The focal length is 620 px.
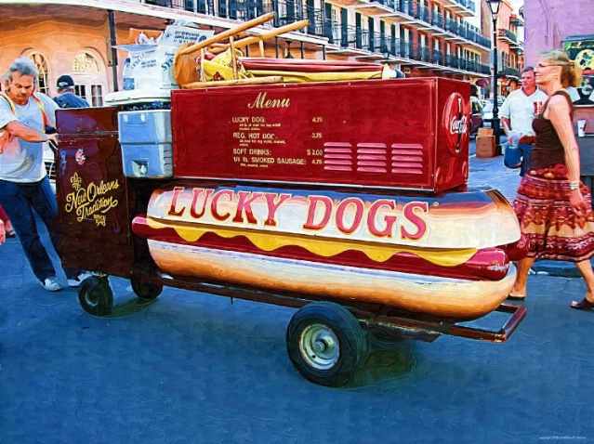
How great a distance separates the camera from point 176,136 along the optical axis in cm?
462

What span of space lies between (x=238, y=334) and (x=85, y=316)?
4.86 ft

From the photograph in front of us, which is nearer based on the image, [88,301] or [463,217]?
[463,217]

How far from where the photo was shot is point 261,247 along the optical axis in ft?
13.9

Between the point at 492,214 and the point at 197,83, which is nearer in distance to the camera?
the point at 492,214

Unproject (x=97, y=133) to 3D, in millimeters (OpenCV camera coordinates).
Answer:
(-1619, -719, 5031)

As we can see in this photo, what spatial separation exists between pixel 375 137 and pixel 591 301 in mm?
2600

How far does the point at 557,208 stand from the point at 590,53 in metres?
5.93

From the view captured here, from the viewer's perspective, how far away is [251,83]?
4266 millimetres

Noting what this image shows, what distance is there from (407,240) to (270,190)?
1.07 m

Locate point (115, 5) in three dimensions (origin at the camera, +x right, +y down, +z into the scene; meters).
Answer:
(-5.53, -6.62, 18.95)

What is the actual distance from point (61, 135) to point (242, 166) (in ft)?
5.99

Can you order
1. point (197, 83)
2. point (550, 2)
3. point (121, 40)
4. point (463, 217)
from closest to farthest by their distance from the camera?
1. point (463, 217)
2. point (197, 83)
3. point (550, 2)
4. point (121, 40)

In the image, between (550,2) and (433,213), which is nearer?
(433,213)

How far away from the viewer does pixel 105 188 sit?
5062 mm

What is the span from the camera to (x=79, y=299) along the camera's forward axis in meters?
5.41

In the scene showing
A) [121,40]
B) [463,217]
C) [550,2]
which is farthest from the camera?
[121,40]

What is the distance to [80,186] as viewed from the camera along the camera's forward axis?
205 inches

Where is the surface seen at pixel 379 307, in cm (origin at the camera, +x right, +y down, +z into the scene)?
(53, 55, 395)

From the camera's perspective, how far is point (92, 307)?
17.5ft

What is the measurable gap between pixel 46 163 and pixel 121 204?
5.39 metres

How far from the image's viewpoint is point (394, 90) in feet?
11.9

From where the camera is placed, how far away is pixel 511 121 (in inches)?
344
